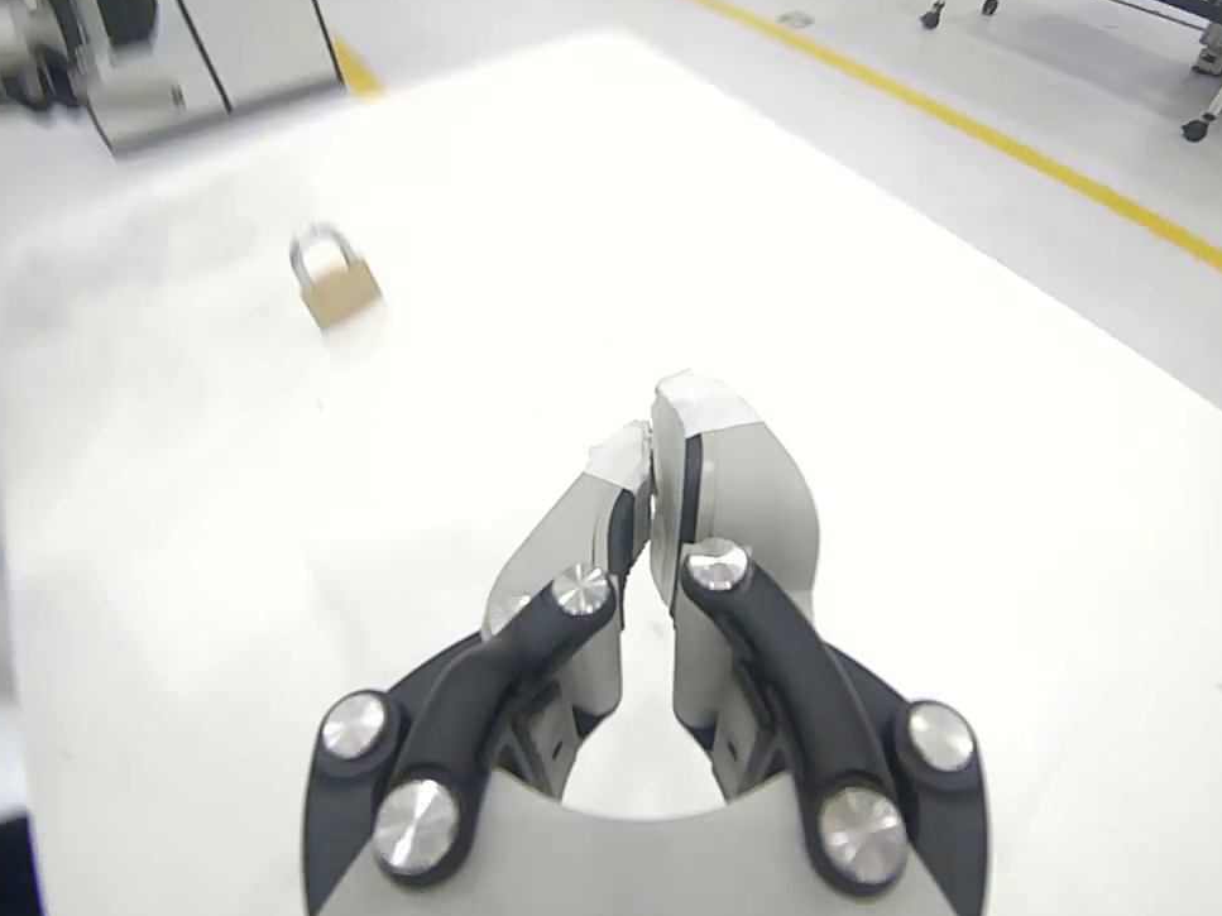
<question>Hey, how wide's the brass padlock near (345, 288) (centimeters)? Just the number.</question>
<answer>3.9</answer>
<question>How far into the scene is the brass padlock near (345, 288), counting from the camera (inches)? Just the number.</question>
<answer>14.5</answer>
